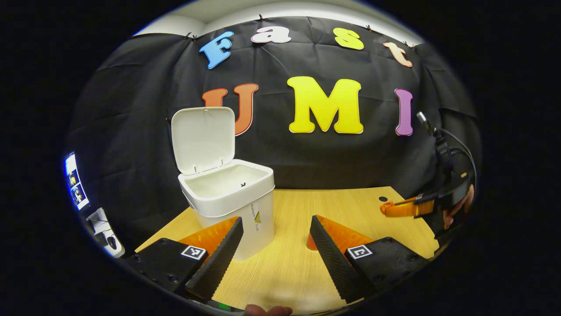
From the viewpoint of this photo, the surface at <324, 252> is 9cm away.
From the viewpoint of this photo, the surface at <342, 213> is 49cm away.
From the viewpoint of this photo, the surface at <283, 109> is 56cm away.
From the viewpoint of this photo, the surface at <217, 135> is 36cm away.
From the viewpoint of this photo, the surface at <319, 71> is 49cm away.
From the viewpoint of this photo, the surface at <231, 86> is 57cm away.
